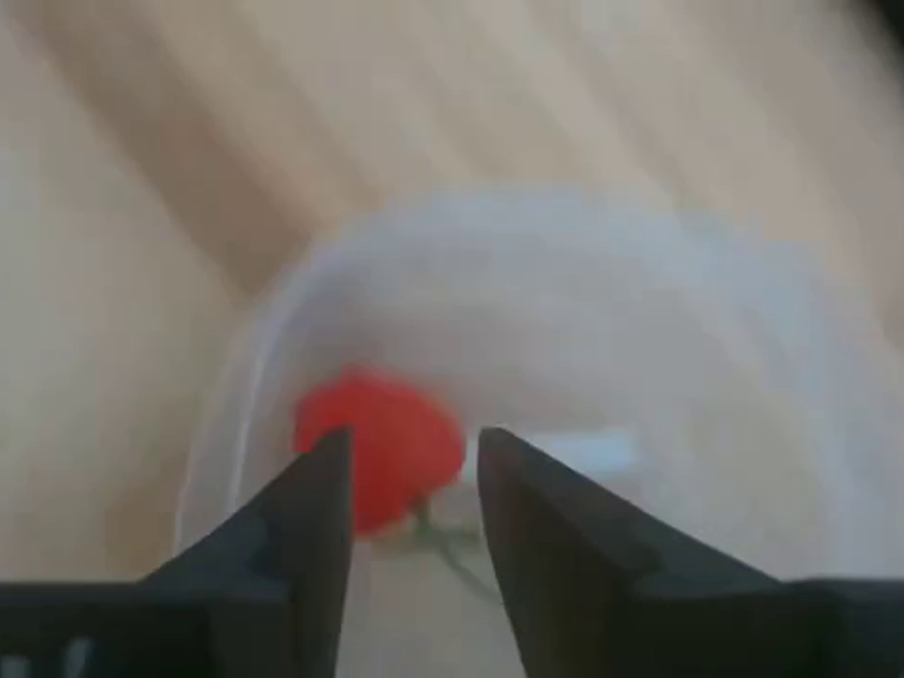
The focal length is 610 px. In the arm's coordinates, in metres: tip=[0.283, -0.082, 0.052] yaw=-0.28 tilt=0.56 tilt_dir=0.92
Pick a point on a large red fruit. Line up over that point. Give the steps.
Large red fruit: at (405, 432)
Going straight down, the gripper lands at: (363, 445)
Offset right in the picture ≈ 0.012 m
Offset up in the picture ≈ 0.003 m
Picture right, in the arm's axes = (cos(yaw), sin(yaw)) = (cos(-0.28), sin(-0.28)) = (0.961, -0.276)
Picture up, in the arm's axes = (-sin(yaw), cos(yaw)) = (0.276, 0.961)
Move = offset right * picture right + offset up * picture up = 0.012 * (0.961, -0.276) + 0.003 * (0.276, 0.961) = (0.012, 0.000) m
Target = tip + move = (0.283, -0.082) + (0.012, 0.000) = (0.295, -0.082) m
Length of the move = sqrt(0.012^2 + 0.000^2) = 0.012 m
Lined up before moving (within 0.02 m)? 0.012 < 0.02, so yes
